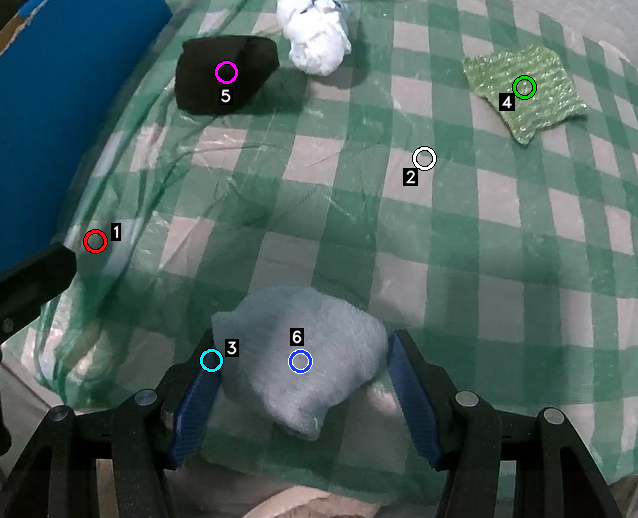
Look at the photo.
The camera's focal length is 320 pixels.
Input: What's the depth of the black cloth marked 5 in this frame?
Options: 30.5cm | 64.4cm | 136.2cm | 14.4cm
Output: 14.4cm
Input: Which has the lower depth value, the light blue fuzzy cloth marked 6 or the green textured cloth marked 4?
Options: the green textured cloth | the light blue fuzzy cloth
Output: the light blue fuzzy cloth
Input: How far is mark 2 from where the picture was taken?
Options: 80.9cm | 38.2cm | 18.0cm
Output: 18.0cm
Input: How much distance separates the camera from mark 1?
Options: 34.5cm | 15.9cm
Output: 15.9cm
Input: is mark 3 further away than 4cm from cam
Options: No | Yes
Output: Yes
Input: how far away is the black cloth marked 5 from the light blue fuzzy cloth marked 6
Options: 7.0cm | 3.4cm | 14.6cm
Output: 14.6cm
